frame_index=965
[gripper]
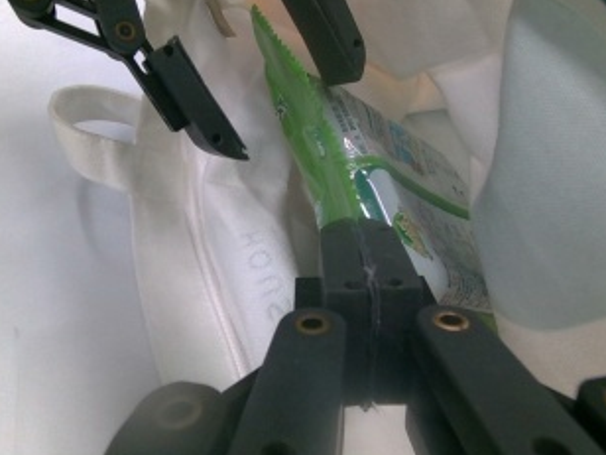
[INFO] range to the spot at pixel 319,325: 7.3 cm.
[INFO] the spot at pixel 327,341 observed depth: 6.7 cm.
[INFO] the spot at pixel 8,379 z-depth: 20.0 cm.
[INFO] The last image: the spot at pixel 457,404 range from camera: 5.5 cm.
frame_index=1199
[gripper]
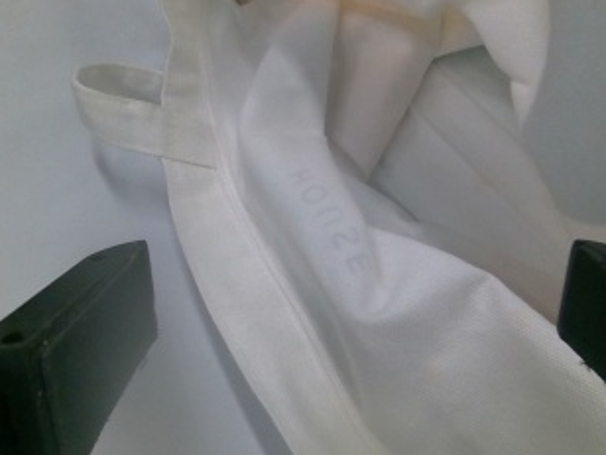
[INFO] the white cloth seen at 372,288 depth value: 12.6 cm.
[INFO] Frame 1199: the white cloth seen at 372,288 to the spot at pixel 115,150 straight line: 19.6 cm.
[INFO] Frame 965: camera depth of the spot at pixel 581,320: 13.1 cm.
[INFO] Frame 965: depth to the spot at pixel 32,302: 21.9 cm.
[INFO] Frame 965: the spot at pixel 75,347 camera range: 20.6 cm.
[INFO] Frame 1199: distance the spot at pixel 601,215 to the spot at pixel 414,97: 12.2 cm.
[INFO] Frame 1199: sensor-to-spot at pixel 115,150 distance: 25.6 cm.
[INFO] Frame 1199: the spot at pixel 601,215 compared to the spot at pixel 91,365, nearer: The spot at pixel 91,365.
